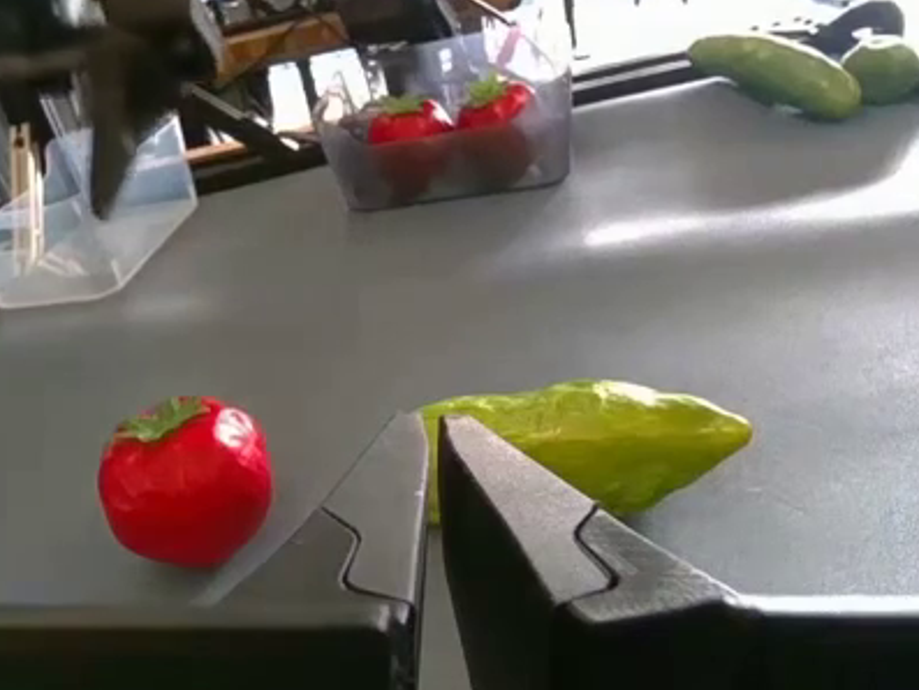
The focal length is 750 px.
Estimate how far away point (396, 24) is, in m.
0.652
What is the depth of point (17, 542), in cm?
33.9
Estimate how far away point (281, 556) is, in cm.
6.4
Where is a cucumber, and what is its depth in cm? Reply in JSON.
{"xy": [785, 75], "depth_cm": 58.3}
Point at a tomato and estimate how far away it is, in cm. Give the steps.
Pixel: (184, 461)
Edge pixels: (98, 481), (271, 481)
Size in pixels = 271 − 98 = 173 px
True size ≈ 6.6 cm
Distance from the camera = focal length × true size ÷ size in pixels = 750 × 6.6 ÷ 173 = 28.6 cm
